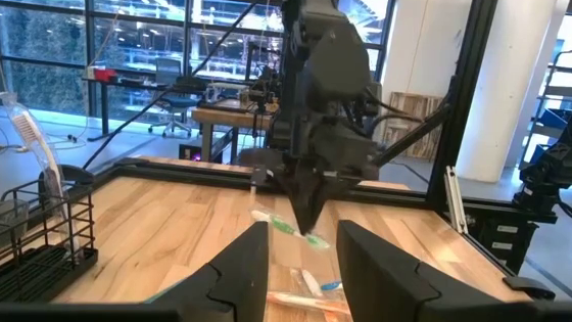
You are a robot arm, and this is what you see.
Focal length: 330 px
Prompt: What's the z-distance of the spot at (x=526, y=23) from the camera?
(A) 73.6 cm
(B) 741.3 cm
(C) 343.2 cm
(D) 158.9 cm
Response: C

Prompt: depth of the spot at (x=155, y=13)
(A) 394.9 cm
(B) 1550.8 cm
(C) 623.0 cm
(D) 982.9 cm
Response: A

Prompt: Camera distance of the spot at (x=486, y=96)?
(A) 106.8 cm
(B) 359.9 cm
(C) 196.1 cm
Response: B

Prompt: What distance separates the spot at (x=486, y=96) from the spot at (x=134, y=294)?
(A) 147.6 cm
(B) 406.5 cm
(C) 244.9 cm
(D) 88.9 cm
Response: B

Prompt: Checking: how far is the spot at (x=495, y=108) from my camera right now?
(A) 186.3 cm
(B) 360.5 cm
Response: B

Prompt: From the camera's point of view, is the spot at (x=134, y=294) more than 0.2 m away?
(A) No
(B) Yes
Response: B

